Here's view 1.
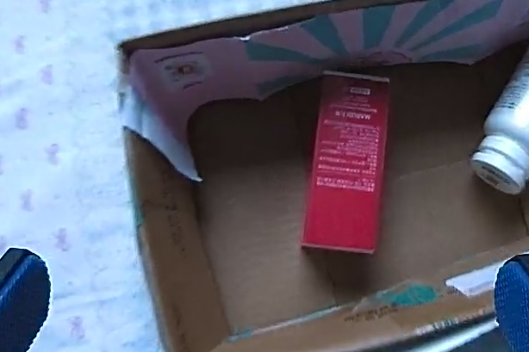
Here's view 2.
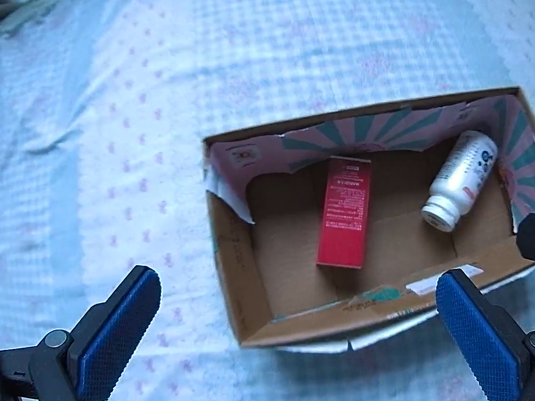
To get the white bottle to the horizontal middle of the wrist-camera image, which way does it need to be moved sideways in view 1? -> left
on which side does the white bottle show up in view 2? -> right
